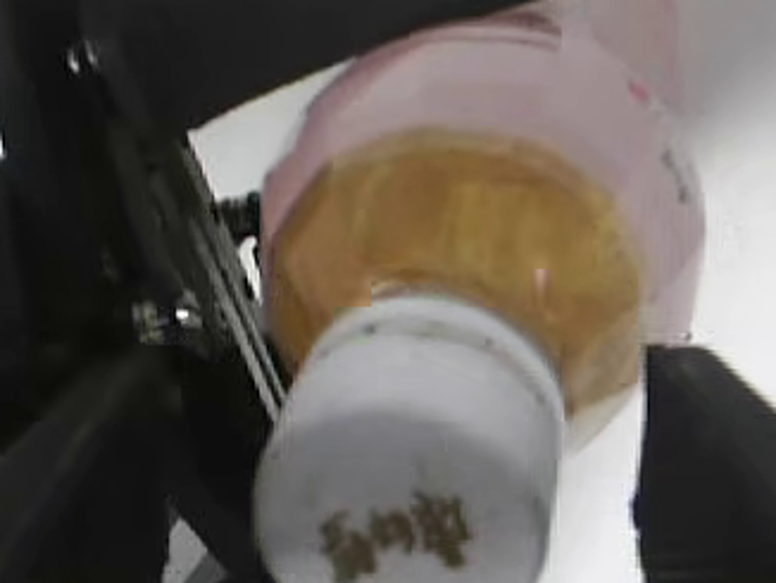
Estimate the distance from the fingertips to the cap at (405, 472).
1.9 centimeters.

